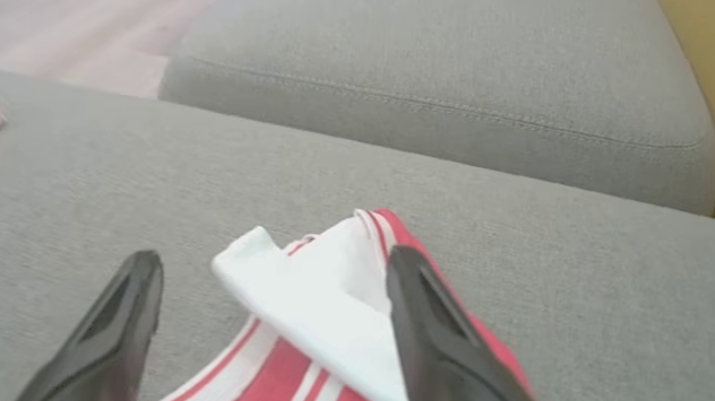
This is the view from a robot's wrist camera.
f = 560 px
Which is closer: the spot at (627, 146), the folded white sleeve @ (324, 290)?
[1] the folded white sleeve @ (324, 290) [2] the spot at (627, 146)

1

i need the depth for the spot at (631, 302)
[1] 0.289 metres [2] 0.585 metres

1

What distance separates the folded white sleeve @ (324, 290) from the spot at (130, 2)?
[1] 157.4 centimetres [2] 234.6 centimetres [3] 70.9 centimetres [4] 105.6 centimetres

1

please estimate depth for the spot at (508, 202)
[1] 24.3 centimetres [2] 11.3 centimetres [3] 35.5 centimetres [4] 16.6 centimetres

3

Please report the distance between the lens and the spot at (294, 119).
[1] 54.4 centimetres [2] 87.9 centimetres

1

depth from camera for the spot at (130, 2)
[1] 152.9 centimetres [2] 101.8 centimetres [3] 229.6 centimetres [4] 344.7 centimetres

1

